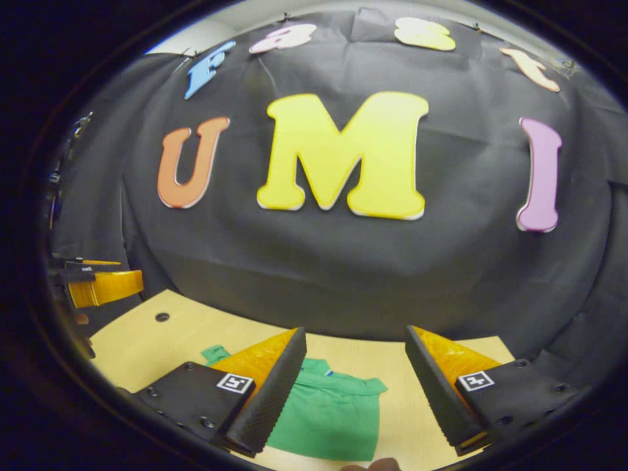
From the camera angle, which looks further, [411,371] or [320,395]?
[411,371]

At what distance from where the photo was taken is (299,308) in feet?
1.57

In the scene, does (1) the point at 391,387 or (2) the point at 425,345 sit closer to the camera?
(2) the point at 425,345

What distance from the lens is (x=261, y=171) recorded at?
43.4cm

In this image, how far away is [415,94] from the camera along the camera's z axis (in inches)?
12.18

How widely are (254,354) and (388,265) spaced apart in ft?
1.13

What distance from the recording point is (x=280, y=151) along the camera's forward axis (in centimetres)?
41.4

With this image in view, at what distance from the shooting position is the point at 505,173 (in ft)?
0.89

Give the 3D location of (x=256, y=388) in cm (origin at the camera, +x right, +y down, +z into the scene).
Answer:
(-3.0, 7.5, 6.6)

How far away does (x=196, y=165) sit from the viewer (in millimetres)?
482

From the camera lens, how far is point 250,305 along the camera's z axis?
52.2 centimetres

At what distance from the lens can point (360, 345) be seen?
1.439 feet

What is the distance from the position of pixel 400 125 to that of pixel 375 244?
0.906 feet

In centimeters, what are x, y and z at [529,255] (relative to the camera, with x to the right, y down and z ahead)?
(47.5, 4.8, 27.7)

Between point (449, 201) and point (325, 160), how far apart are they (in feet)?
0.84

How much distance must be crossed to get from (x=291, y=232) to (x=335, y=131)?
252mm
